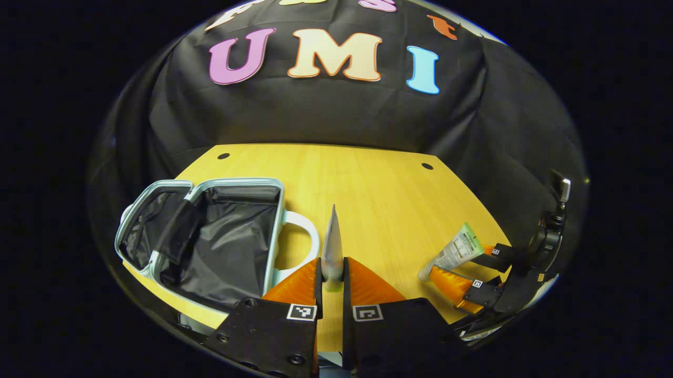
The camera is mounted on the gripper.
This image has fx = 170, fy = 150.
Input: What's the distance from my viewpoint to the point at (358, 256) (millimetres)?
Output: Roughly 283 millimetres.
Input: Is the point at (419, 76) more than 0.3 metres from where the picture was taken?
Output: yes
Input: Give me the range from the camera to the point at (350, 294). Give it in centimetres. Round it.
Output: It's roughly 8 centimetres from the lens.
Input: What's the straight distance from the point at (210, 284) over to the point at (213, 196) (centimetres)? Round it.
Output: About 23 centimetres.
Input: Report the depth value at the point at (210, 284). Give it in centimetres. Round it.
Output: Around 19 centimetres.
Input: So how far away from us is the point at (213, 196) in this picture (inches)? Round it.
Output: 13 inches.
